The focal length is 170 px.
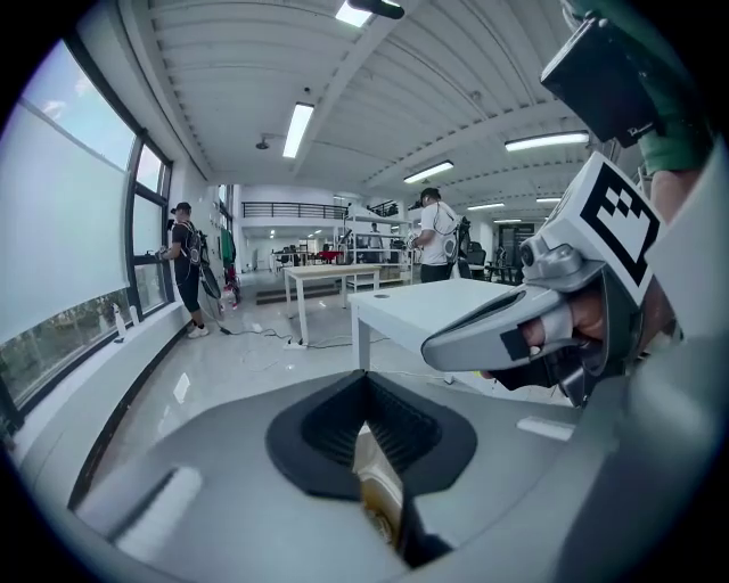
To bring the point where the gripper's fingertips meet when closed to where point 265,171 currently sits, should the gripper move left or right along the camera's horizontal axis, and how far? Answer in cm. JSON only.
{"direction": "left", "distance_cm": 211.5}

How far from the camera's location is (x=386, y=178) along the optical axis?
3.568 m

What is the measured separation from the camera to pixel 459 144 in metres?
2.015

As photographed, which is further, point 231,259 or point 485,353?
point 231,259

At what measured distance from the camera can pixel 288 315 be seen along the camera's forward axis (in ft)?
7.852

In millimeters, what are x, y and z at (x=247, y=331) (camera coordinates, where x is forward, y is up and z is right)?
(1883, -541, -1447)

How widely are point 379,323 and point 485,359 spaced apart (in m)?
0.396

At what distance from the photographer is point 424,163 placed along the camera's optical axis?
3031mm

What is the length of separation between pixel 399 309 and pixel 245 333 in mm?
2142

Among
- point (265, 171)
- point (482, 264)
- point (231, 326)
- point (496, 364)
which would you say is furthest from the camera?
point (265, 171)

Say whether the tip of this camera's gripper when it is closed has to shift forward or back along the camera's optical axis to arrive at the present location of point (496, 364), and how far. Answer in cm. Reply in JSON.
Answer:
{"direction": "back", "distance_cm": 3.0}

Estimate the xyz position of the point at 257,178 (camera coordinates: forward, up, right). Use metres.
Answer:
(2.986, 2.385, -2.271)

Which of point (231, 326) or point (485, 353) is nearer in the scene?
point (485, 353)

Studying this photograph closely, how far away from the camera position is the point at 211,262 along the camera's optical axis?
203.6 cm

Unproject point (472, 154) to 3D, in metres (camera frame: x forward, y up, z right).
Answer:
(2.449, 2.564, 2.063)

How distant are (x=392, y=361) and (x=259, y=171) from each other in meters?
4.292

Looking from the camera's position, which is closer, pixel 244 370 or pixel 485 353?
pixel 485 353

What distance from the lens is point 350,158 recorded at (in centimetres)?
296.2

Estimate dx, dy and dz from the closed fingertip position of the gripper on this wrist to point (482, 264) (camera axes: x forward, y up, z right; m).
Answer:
(2.394, 0.451, 1.954)

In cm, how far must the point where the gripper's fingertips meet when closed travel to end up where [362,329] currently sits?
48.1

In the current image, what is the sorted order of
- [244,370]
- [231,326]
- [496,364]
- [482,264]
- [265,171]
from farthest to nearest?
[265,171] → [482,264] → [231,326] → [244,370] → [496,364]

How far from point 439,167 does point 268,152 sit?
3084 mm

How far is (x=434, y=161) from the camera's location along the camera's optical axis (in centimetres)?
291.2

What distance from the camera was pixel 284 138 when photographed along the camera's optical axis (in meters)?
2.071

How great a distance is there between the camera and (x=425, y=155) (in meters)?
2.565

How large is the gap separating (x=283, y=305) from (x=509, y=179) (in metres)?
5.838

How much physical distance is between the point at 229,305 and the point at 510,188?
22.654 feet
